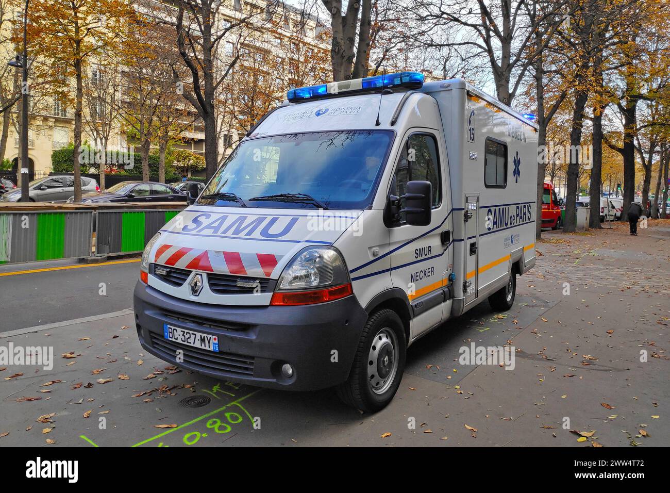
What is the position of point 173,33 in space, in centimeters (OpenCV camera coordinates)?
(-624, -823, 1898)

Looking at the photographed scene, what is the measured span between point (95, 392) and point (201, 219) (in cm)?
178

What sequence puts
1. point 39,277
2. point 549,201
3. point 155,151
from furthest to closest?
1. point 155,151
2. point 549,201
3. point 39,277

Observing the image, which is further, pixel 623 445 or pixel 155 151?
pixel 155 151

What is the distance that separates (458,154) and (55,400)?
14.1 feet

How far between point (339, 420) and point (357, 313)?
918 mm

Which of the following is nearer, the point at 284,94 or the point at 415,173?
the point at 415,173

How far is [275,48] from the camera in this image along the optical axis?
29.3 metres

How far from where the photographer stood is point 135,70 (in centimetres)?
2438

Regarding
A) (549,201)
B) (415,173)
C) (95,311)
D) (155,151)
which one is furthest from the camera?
(155,151)

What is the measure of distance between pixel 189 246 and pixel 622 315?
21.7 feet

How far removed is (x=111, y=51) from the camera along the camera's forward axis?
16.4 meters

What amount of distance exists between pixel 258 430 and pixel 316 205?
1.75 metres

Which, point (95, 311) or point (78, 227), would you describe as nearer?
point (95, 311)

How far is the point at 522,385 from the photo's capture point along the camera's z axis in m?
4.60

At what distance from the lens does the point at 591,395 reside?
14.4 ft

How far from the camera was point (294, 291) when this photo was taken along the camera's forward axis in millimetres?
3295

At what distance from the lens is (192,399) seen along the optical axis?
4113mm

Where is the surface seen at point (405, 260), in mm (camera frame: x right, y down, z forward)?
(602, 120, 4172)

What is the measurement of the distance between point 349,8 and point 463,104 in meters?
6.89

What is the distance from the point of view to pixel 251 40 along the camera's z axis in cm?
2573

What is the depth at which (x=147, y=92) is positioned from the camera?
2820 centimetres
